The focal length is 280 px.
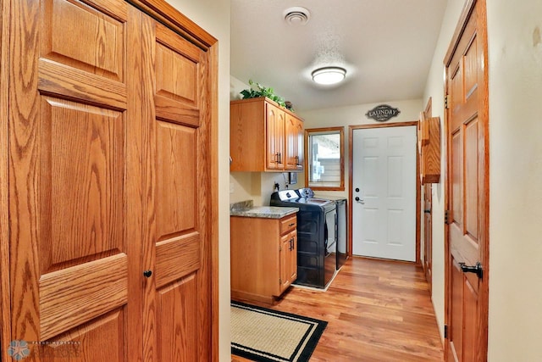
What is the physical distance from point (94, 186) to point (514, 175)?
133cm

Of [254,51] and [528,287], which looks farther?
[254,51]

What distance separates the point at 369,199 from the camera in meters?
4.20

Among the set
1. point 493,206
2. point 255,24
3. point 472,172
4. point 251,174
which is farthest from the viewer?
point 251,174

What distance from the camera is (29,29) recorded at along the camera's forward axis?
82 centimetres

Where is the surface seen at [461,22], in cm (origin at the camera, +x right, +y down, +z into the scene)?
(90, -75, 132)

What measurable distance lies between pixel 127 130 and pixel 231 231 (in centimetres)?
195

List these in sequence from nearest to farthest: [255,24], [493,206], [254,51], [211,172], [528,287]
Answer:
[528,287] → [493,206] → [211,172] → [255,24] → [254,51]

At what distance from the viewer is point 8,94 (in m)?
0.78

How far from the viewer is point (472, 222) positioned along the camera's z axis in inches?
47.7

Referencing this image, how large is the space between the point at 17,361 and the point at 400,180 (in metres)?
4.19

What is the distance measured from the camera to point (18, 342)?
803 millimetres

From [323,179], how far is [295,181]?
0.43m

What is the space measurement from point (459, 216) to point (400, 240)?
278cm

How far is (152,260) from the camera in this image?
123cm

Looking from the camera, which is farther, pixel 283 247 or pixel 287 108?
pixel 287 108

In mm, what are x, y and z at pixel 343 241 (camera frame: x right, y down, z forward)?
(1090, 905, 4195)

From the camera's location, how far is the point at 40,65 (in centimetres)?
85

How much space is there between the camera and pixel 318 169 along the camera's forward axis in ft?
14.7

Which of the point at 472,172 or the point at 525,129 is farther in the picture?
the point at 472,172

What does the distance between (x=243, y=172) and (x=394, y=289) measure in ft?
6.95

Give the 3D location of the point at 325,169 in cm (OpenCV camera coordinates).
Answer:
(87, -18, 444)

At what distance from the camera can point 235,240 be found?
9.51ft
